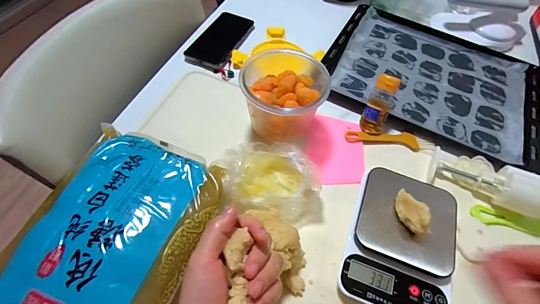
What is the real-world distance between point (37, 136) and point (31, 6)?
5.013 ft

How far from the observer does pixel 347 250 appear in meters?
0.371

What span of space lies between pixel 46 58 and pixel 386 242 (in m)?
0.538

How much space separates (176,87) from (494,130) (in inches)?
22.16

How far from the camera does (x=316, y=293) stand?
364 mm

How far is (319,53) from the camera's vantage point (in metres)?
0.592

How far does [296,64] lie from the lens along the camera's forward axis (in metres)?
0.512

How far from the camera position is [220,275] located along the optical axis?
250mm

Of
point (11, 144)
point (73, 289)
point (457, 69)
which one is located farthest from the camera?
point (457, 69)

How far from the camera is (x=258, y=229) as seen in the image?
267 mm

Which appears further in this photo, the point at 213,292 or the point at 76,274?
the point at 76,274

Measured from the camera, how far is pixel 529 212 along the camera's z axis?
39.8cm

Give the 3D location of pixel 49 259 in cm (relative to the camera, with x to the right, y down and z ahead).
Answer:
(-22.6, 11.0, 31.8)

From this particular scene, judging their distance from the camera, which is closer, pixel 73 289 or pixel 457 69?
pixel 73 289

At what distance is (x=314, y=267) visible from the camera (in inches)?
15.01

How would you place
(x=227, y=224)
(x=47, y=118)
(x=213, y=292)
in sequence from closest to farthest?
(x=213, y=292) → (x=227, y=224) → (x=47, y=118)

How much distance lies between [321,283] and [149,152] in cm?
27.8

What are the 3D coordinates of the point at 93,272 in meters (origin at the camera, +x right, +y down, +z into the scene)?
(-0.177, 0.121, 0.311)

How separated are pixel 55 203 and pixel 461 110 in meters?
0.647

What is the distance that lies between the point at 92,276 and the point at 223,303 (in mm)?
156

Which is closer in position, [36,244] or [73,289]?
[73,289]

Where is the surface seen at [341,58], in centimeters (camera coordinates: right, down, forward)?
(14.2, -18.6, 59.3)

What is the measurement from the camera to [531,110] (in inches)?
20.53
